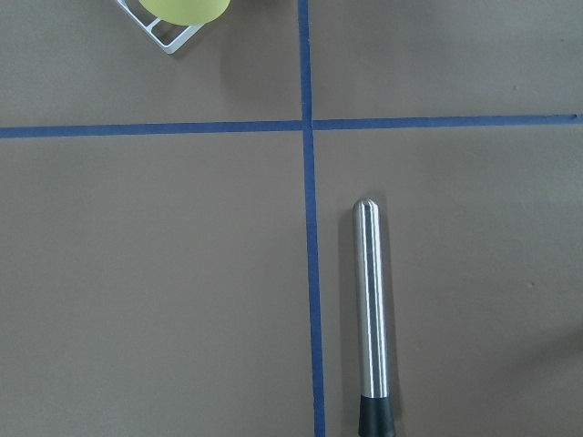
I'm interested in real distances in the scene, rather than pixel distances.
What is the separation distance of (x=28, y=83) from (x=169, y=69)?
0.434 feet

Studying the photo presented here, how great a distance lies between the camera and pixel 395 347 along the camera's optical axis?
0.389 m

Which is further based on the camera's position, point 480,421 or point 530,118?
point 530,118

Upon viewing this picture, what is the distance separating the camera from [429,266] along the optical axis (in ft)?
1.303

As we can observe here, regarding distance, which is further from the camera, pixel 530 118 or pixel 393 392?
pixel 530 118

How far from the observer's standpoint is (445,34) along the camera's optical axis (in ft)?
1.368

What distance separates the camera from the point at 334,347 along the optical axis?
387mm

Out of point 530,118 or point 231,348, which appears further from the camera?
point 530,118

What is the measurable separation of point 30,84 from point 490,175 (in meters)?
0.444

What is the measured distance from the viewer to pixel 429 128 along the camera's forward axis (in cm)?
40.8

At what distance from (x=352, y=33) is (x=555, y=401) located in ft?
1.305

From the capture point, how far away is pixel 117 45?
40.2cm

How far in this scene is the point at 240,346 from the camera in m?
0.384

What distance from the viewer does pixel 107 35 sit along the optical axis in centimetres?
40.3

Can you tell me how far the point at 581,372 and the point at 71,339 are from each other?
0.470 meters

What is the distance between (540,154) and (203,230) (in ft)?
1.089

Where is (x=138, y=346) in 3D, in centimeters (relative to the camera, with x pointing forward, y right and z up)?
(38.0, -13.8, -11.3)

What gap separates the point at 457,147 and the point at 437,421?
0.843 ft

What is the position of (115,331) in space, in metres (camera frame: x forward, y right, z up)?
(0.381, -0.159, -0.100)

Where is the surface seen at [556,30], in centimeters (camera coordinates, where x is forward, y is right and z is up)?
(42.2, 26.5, 19.1)

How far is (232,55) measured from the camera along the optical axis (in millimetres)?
406
